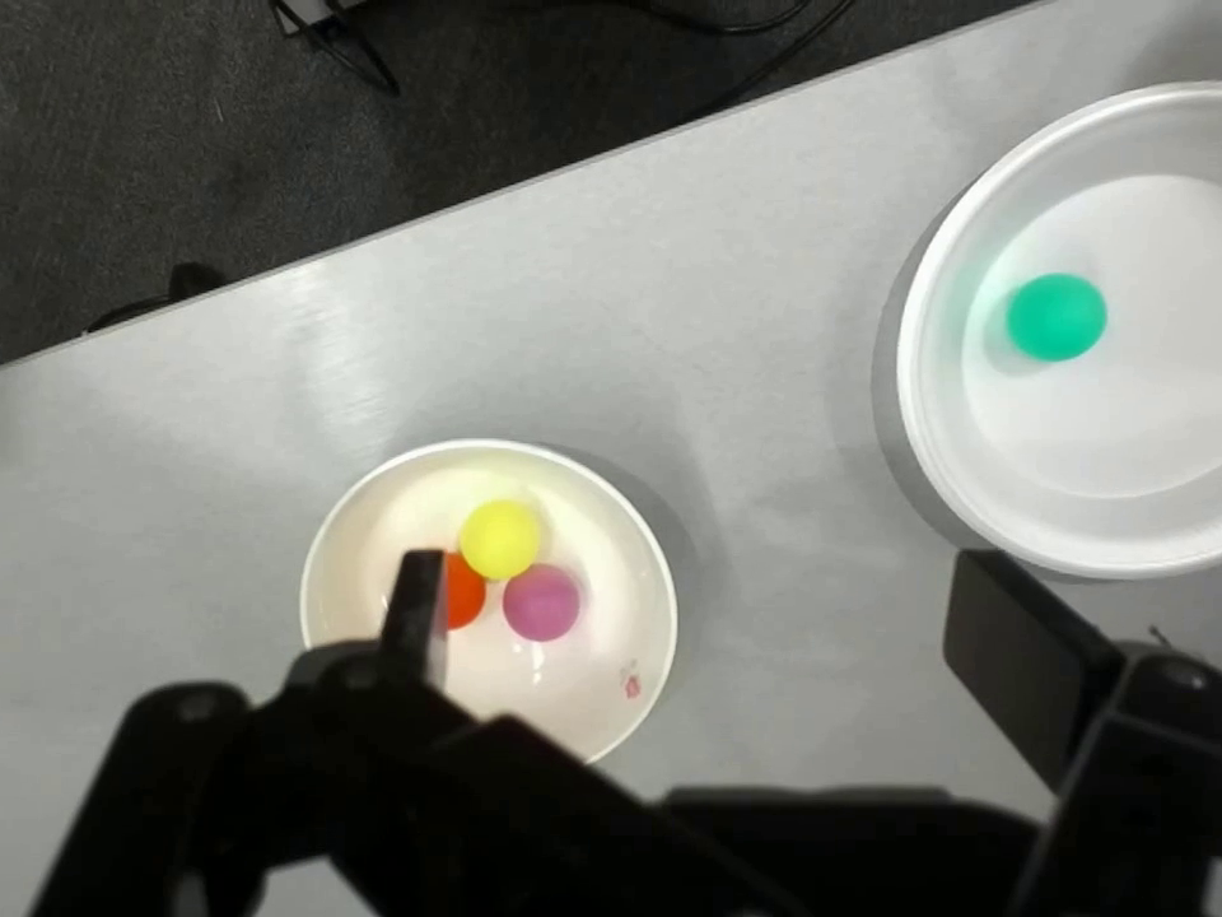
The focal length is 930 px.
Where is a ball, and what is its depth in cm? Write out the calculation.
Position in the image: (541, 604)
Edge pixels: (509, 626), (577, 581)
Size in pixels = sqrt((577 - 509)^2 + (626 - 581)^2) = 82 px
Actual size: about 4.0 cm
Depth = focal length * actual size / size in pixels = 930 * 4.0 / 82 = 45.4 cm
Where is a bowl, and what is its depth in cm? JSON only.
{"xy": [605, 701], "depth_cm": 45.9}
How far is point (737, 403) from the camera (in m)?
0.466
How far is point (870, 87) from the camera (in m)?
0.419
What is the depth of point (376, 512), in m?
0.462
